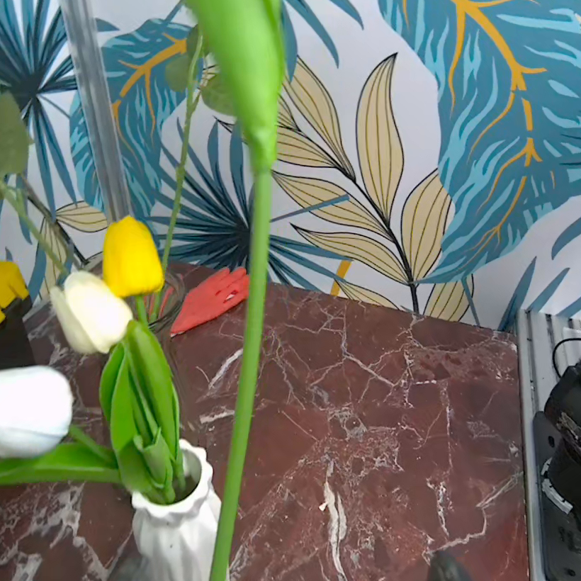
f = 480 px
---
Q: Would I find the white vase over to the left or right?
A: left
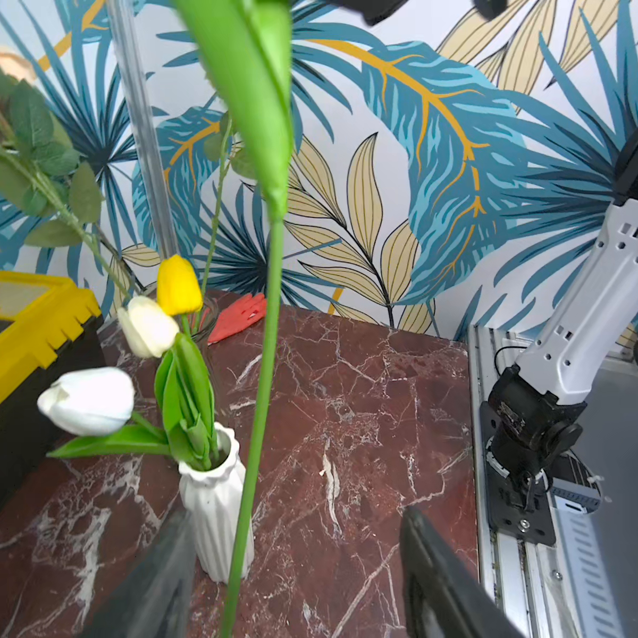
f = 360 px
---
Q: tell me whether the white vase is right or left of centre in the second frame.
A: left
